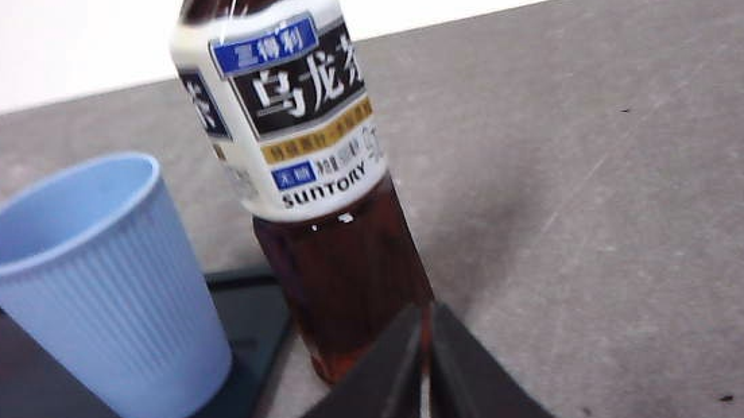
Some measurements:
**Per the end effector's camera, does it need to go up or down to point at the bottle at [263, 47]?**
up

**Lateral offset, tool tip to the bottle at [263, 47] in centimeters? Round it. Use signs: + is right.**
-5

**Along the gripper's pointing direction, how far is the fingertip plane from the bottle at [263, 47] in centimeters? Round it.**
8

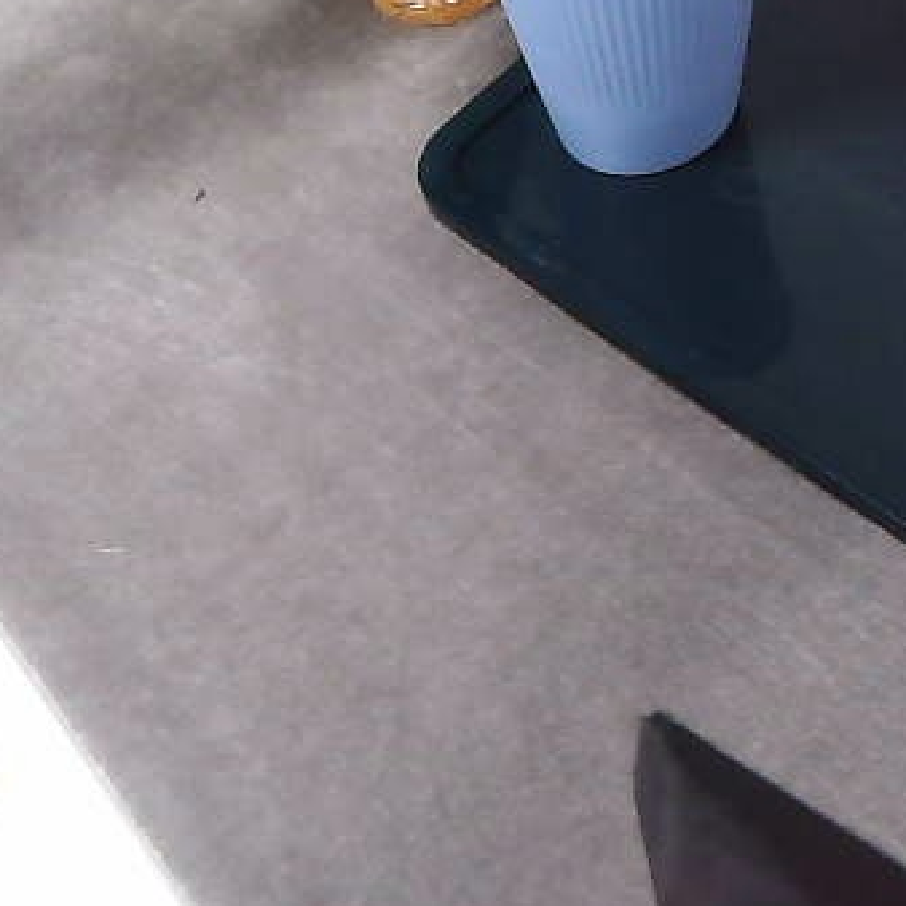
**Lateral offset, tool tip to the tray at [837, 277] in centimeters? Round it. Count right as positive.**
15

**Along the gripper's pointing direction, how far is the fingertip plane from the tray at [837, 277] in centimeters? Round it.**
23

